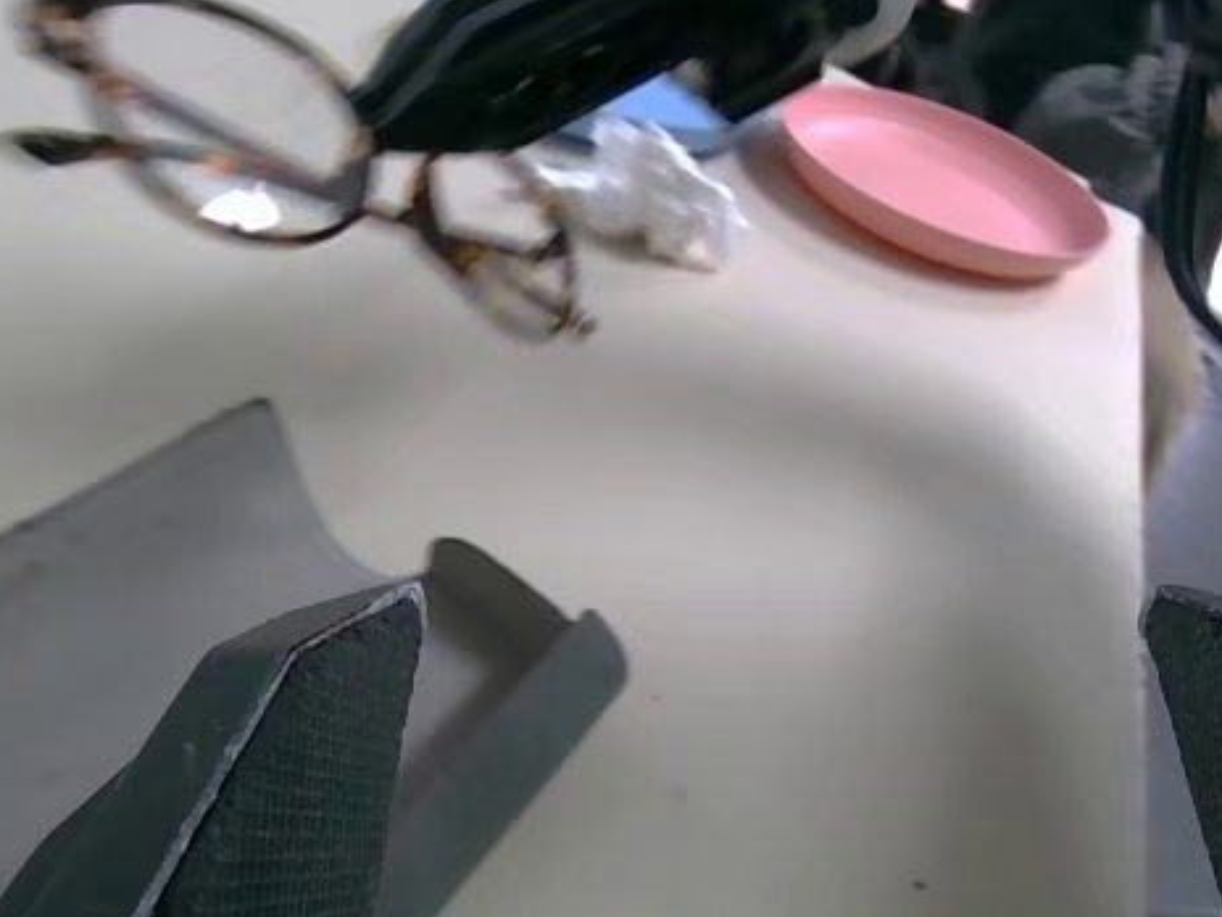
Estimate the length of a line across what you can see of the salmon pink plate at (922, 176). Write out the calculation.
Real size ≈ 19.1 cm
Edges: (784, 121), (1097, 247)
Size in pixels = sqrt((1097 - 784)^2 + (247 - 121)^2) = 337 px
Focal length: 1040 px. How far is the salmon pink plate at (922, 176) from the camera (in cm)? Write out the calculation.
Distance from the camera = focal length * real size / size in pixels = 1040 * 19.1 / 337 = 58.9 cm
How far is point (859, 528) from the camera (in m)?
0.344
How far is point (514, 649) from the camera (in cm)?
26.1
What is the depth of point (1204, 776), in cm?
9.3
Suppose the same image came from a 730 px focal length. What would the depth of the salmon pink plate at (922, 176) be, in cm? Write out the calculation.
Distance from the camera = focal length * real size / size in pixels = 730 * 19.1 / 337 = 41.4 cm
